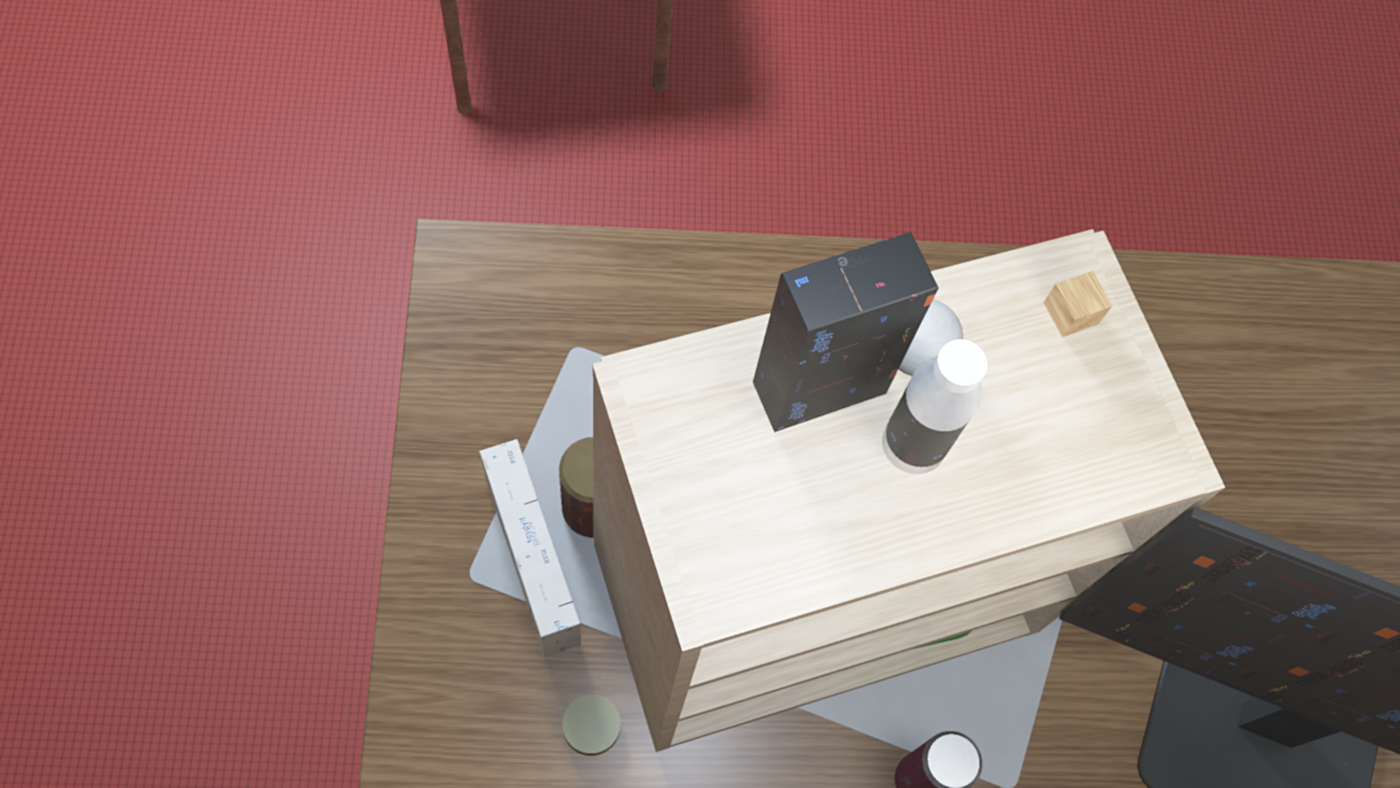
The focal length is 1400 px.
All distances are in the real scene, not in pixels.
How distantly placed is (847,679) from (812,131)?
1578 mm

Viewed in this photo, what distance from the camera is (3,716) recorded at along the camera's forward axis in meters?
2.209

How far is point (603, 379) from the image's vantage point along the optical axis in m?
0.993

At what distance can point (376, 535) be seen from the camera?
2.362 m

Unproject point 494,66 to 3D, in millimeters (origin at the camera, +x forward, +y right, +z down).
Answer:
(2737, -401, -639)

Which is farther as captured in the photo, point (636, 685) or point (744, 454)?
point (636, 685)

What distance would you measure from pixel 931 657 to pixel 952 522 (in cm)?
44.6

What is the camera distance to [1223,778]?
1358mm

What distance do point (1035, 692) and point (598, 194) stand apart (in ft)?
4.979

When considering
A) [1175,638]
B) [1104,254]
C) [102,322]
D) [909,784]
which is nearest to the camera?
[1104,254]

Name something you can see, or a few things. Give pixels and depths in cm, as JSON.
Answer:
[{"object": "box", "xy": [531, 548], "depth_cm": 131.6}, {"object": "cap", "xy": [591, 725], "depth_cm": 132.7}]

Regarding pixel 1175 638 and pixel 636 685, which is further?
pixel 636 685

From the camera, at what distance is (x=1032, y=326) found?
103.3 centimetres

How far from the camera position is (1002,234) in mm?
2670

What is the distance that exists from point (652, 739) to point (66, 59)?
79.59 inches

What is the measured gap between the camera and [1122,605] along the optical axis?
46.69 inches

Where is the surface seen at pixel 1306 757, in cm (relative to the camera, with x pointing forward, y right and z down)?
(137.1, 59.3, 35.5)

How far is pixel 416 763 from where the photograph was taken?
1.322 metres
